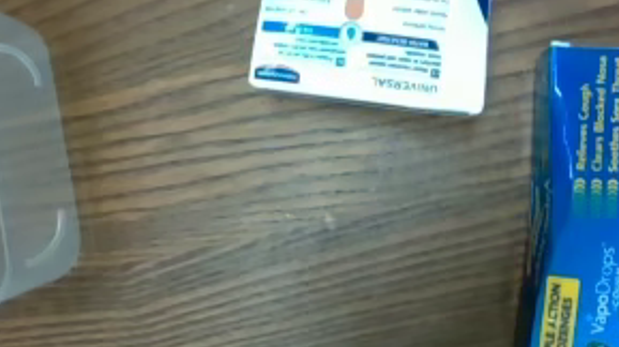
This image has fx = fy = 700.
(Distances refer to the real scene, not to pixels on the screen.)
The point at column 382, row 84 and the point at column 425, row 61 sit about 0.6 inches from each other.
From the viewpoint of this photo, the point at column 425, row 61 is 9.4 inches away.
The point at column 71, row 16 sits 11.6 inches from the camera.
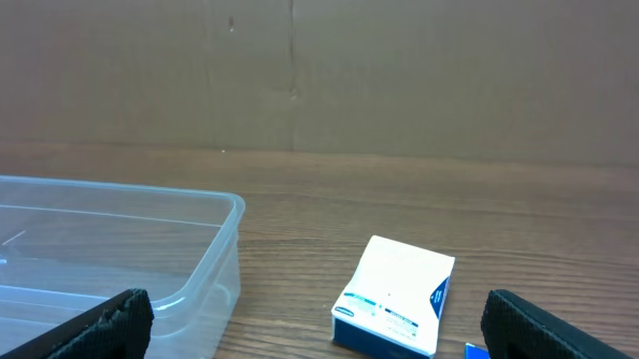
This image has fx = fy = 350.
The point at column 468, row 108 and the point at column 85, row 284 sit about 23.0 inches from each other.
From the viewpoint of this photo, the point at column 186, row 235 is 13.0 inches away.
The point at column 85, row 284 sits 13.6 inches from the camera.
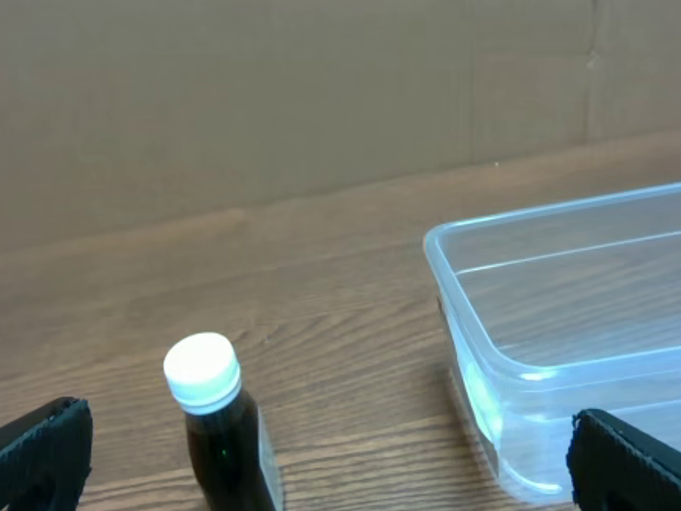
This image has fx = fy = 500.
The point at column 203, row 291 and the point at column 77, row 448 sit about 15.0 inches from each other.
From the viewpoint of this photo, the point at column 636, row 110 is 24.6 inches away.
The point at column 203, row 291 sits 18.3 inches from the camera.
